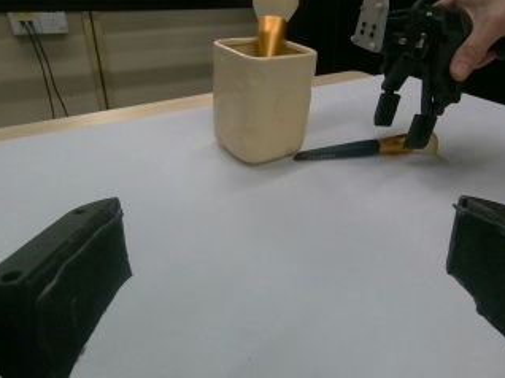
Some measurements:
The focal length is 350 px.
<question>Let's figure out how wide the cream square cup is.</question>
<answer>9.8 cm</answer>
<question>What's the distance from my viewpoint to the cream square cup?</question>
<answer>30.3 cm</answer>
